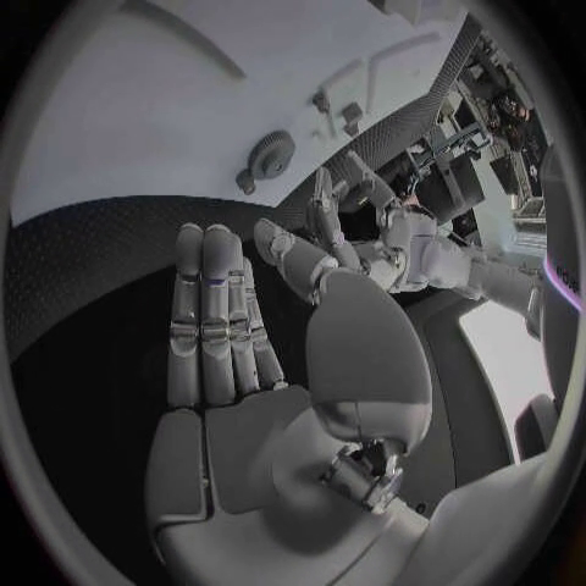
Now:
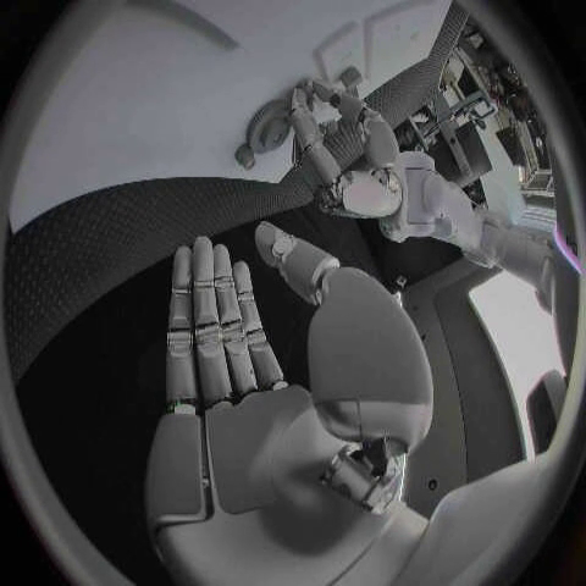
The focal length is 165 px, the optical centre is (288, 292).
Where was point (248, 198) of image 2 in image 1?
[246, 219]
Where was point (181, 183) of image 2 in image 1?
[182, 201]
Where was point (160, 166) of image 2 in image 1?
[163, 184]
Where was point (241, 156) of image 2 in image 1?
[241, 181]
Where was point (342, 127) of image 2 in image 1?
[341, 158]
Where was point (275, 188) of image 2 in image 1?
[273, 212]
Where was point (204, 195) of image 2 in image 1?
[203, 214]
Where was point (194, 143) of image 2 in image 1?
[197, 165]
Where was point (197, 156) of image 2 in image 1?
[199, 178]
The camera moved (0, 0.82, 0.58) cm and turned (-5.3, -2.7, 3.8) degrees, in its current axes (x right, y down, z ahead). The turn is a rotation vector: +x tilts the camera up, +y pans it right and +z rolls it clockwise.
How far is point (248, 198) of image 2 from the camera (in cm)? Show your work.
In image 1: (246, 219)
Lens distortion: too large to triangulate
Depth ≈ 30.0 cm
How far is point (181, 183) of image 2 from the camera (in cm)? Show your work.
In image 1: (182, 201)
Lens distortion: too large to triangulate
Depth ≈ 14.8 cm
